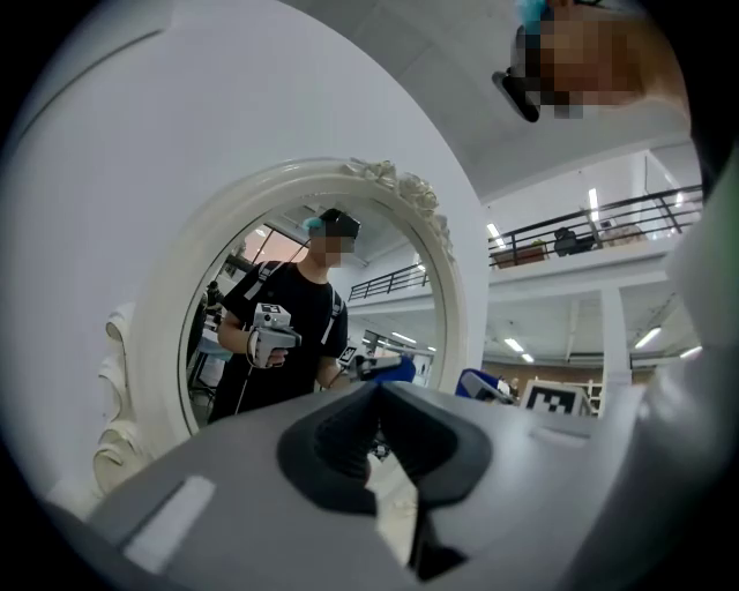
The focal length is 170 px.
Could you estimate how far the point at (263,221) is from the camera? It's 8.4 in away.
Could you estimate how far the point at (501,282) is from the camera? It's 87.6 in away.
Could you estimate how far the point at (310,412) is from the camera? It's 2.6 in away.
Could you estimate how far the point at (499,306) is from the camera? It's 96.9 in away.
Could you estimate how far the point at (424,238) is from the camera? It's 14.6 in away.
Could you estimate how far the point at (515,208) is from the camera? It's 124.1 in away.
